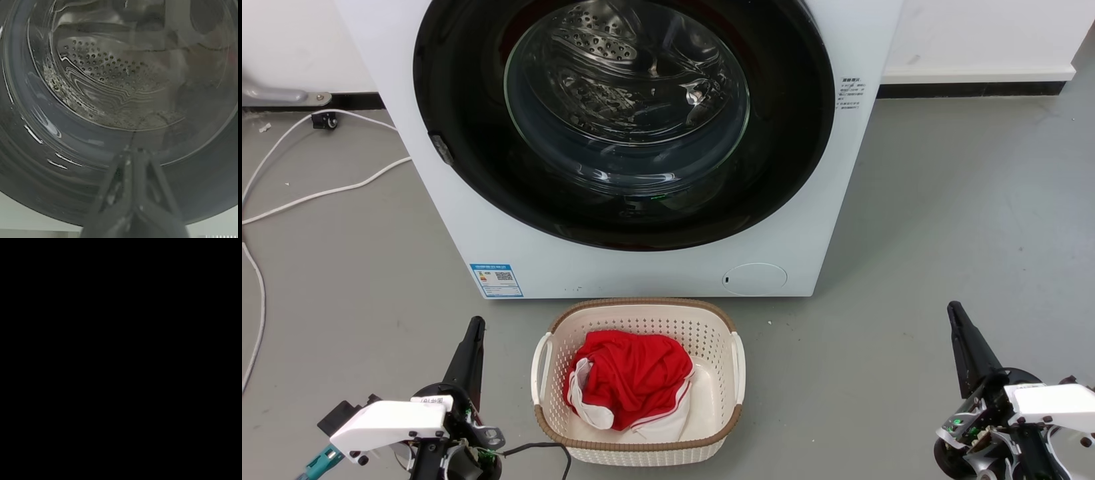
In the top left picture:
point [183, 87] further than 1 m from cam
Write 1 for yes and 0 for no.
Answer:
0
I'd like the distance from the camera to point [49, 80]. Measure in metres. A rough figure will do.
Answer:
0.52 m.
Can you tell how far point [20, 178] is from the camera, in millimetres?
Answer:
501 mm.
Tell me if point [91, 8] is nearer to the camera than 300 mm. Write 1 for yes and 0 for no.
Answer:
0
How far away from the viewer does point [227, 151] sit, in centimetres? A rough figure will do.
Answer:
46 cm.
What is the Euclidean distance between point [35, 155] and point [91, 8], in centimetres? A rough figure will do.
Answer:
22 cm.
